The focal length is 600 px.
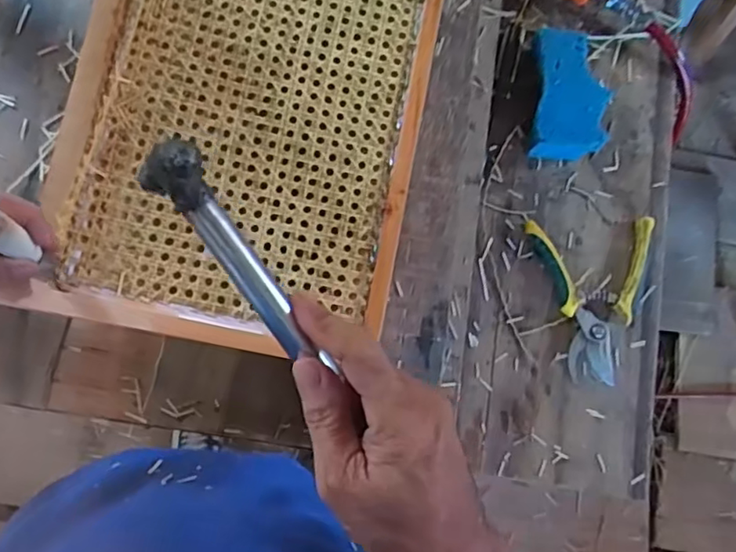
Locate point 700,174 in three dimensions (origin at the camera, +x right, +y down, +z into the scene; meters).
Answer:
(0.748, -0.229, 1.408)

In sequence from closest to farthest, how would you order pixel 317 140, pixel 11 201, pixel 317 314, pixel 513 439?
pixel 317 314 < pixel 11 201 < pixel 317 140 < pixel 513 439

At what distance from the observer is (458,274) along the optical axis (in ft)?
2.051

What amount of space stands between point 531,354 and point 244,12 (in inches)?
17.71

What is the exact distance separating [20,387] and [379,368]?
45.6 cm

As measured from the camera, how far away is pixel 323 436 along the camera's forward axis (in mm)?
306

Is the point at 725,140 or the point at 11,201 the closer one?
the point at 11,201

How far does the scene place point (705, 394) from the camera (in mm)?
1380

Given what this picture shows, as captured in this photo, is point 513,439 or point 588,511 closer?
point 513,439

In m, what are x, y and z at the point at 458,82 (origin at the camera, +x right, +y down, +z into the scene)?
(0.088, -0.190, 0.596)

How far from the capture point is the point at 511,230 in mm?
669

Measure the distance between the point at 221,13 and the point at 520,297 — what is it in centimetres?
41.8

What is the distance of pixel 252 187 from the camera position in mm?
532

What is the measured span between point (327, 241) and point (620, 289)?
0.328 meters

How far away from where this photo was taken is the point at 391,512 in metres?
0.288

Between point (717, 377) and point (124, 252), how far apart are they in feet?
4.444

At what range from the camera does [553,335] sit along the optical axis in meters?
0.654

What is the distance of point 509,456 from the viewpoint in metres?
0.637

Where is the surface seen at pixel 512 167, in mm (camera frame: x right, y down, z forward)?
(159, -120, 675)

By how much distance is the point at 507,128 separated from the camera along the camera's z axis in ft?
2.217

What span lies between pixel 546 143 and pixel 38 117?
0.552 metres

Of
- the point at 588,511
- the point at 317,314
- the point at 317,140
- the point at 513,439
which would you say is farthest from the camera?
the point at 588,511
